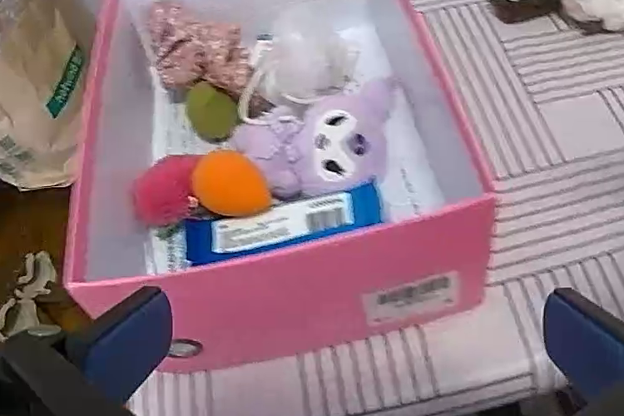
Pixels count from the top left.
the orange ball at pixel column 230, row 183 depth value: 37.4cm.
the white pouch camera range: 41.2cm.
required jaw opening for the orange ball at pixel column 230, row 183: 4.4cm.
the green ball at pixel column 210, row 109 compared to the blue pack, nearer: The blue pack.
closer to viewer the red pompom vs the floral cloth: The red pompom.
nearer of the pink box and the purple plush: The pink box.
